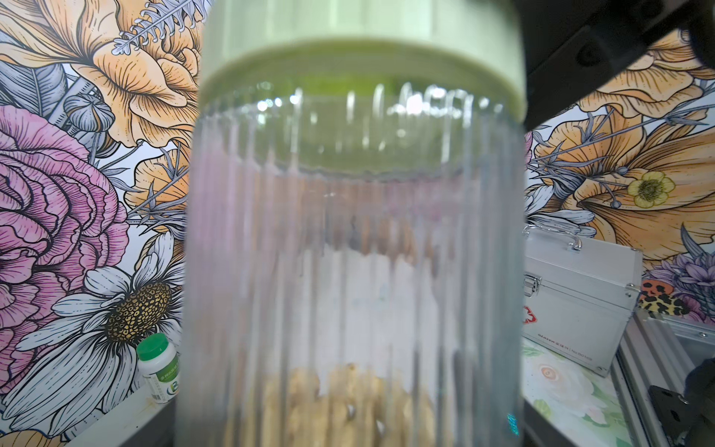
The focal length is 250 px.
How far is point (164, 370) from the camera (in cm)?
40.8
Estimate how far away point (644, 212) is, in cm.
49.1
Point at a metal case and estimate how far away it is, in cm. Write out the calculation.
Location: (580, 294)
Endpoints: (562, 355), (588, 238)
Apparent size = sqrt((588 - 562)^2 + (355 - 238)^2) = 120 px
Actual size: about 21.3 cm
Distance from the camera = focal length * actual size / apparent size = 250 * 21.3 / 120 = 44.4 cm
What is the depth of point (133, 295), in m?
0.440
